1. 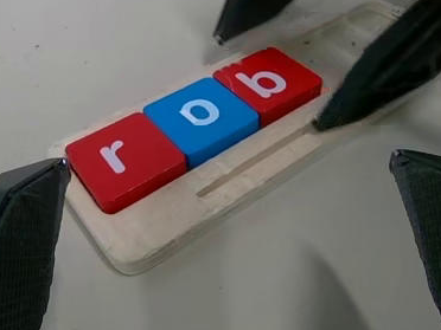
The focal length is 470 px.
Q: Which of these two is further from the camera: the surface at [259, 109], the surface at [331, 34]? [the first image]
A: The surface at [331, 34]
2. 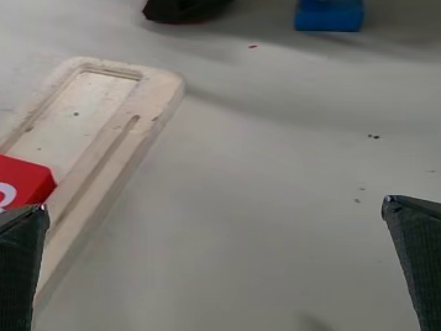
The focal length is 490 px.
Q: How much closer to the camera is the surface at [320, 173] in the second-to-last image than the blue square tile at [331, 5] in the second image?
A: 7.2 cm
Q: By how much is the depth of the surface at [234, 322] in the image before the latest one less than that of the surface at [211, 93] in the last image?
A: 8.2 cm
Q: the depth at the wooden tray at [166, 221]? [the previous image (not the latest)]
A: 13.9 cm
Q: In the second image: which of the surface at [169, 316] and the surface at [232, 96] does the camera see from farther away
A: The surface at [232, 96]
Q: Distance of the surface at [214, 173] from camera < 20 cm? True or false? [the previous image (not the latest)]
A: True
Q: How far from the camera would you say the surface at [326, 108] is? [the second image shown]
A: 19.1 cm
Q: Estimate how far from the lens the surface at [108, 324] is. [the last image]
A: 12.9 cm
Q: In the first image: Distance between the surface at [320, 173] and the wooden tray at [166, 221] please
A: 5.3 cm
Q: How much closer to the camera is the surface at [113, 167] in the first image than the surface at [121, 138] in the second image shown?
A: 3.2 cm
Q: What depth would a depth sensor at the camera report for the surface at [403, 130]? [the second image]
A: 18.0 cm
